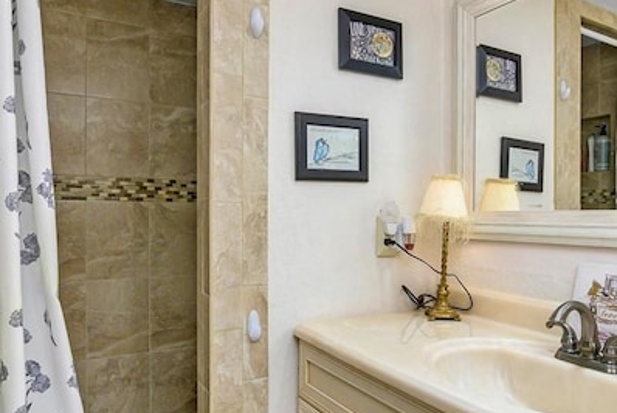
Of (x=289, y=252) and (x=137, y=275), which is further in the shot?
(x=137, y=275)

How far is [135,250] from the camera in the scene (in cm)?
223

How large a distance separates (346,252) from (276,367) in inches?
15.7

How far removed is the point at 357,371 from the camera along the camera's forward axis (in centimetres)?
111

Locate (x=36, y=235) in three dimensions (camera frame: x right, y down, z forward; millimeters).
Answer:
(-709, 78, 1357)

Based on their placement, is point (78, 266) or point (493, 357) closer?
point (493, 357)

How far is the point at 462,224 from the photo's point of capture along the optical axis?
1462 mm

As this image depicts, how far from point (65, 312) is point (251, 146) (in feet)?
4.22

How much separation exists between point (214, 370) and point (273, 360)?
6.7 inches

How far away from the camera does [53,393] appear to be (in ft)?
4.50

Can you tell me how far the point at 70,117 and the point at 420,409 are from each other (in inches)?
74.7

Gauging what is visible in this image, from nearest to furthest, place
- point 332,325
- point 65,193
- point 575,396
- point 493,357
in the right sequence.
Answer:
point 575,396
point 493,357
point 332,325
point 65,193

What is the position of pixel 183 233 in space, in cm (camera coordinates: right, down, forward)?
(-57, 13, 233)

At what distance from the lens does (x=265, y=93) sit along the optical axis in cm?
138

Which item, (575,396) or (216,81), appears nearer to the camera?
(575,396)

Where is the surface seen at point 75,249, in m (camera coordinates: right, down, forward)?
(-0.97, 0.18, 2.13)

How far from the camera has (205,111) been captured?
1.35 m

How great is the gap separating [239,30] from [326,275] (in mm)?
746

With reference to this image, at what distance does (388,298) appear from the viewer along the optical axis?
1.54m

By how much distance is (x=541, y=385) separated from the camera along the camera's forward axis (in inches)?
40.7

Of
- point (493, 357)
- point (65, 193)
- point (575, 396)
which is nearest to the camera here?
point (575, 396)

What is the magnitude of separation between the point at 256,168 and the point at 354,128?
0.34 m

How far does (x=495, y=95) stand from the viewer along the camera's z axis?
1469mm
